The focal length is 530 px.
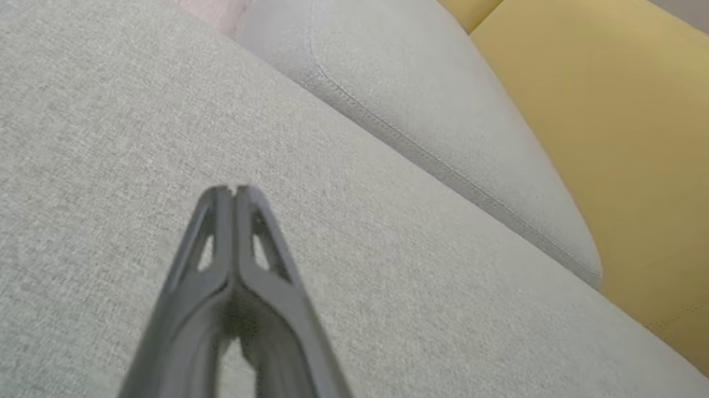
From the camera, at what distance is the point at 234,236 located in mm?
83

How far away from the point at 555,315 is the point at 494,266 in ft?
0.19

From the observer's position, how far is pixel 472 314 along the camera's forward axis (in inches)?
12.83

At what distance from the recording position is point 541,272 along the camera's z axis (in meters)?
0.48

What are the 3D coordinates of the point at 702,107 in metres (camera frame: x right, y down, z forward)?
(0.531, -0.146, 0.934)

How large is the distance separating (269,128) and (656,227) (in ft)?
2.41

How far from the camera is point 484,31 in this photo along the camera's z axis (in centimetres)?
160.2

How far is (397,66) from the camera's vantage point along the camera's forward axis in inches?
28.07

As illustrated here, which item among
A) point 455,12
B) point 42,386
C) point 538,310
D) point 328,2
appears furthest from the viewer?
point 455,12

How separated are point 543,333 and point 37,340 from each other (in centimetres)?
32.0

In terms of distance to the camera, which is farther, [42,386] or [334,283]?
[334,283]

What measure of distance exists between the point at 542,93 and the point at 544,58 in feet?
0.39

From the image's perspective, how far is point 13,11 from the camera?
0.22 metres

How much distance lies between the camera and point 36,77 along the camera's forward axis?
7.88 inches

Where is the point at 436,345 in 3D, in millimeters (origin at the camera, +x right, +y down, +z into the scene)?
(38, 72, 279)

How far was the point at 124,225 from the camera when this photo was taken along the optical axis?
0.611 ft

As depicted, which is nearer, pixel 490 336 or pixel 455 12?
pixel 490 336

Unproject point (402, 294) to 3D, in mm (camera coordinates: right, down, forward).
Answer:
(23, 49, 289)

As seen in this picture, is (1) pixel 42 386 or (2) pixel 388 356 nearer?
(1) pixel 42 386

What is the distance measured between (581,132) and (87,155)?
1035mm

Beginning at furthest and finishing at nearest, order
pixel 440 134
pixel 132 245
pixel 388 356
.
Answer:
pixel 440 134, pixel 388 356, pixel 132 245

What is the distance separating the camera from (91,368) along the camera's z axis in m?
0.15

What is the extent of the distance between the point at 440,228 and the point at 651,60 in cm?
87.7
